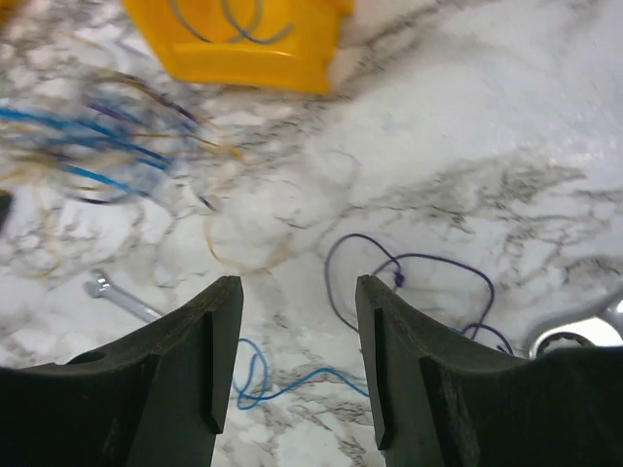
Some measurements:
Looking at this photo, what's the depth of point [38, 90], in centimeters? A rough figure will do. 36
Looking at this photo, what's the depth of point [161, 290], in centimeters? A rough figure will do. 31
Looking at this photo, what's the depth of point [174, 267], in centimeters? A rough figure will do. 31
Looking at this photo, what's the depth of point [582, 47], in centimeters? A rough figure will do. 20
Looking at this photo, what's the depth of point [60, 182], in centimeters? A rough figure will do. 36
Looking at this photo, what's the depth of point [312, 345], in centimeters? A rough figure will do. 26
